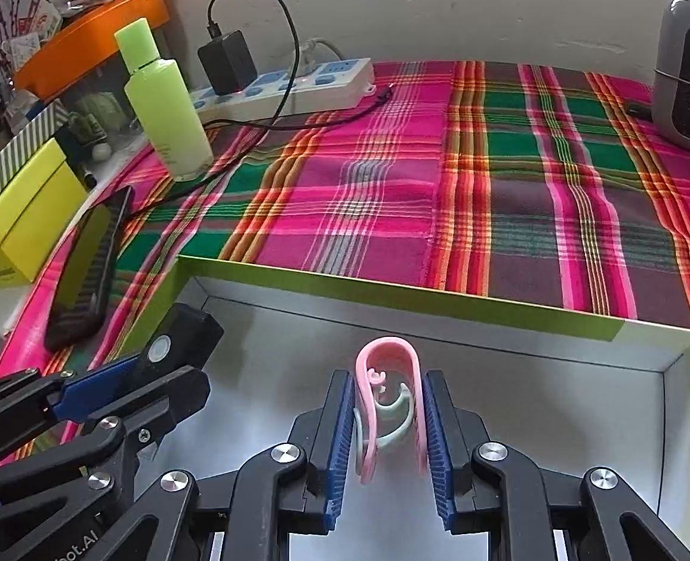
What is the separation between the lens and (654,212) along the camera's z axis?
0.161 metres

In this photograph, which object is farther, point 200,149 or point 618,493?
point 200,149

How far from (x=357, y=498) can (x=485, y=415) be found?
5.8 cm

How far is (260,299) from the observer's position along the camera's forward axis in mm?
177

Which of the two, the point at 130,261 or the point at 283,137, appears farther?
the point at 283,137

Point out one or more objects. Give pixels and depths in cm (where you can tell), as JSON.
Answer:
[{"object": "orange tray", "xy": [88, 33]}, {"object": "pink plastic clip", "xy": [387, 368], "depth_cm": 12.5}]

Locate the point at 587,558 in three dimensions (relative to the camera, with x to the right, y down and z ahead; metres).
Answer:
(0.047, 0.057, 0.046)

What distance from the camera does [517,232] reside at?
0.584 feet

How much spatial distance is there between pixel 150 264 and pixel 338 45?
392 millimetres

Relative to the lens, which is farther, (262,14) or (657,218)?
(262,14)

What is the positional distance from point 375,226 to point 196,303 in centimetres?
10.9

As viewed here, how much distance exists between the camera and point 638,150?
0.651ft

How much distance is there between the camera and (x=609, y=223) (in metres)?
0.162

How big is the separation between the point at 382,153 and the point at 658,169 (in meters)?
0.207

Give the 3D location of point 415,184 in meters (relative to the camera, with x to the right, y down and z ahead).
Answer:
(0.042, -0.058, 0.216)

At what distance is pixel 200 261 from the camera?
0.565ft

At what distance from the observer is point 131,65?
8.71 inches

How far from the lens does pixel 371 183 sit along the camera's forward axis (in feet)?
0.738
